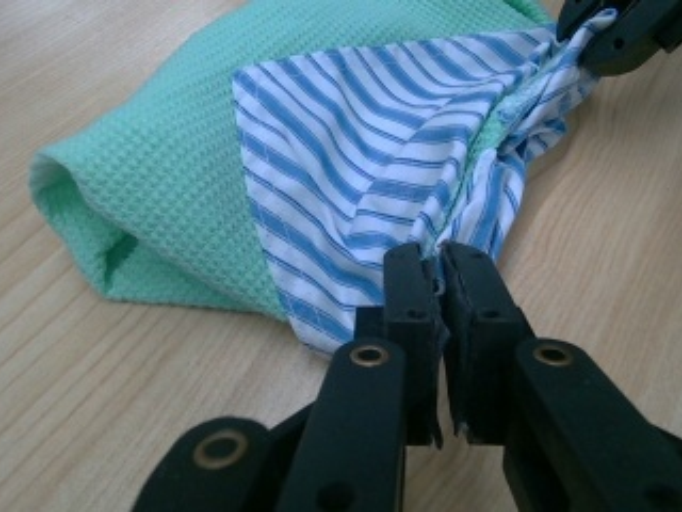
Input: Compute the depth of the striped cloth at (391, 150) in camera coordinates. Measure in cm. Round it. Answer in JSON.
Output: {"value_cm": 14}
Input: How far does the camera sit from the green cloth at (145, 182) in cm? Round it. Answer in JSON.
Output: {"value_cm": 10}
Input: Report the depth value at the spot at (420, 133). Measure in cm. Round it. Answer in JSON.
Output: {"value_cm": 14}
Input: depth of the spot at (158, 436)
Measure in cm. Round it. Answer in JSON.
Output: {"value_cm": 12}
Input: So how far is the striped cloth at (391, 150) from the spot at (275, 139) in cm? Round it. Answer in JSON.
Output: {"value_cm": 4}
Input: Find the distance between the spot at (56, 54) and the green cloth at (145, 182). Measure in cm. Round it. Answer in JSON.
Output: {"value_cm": 14}
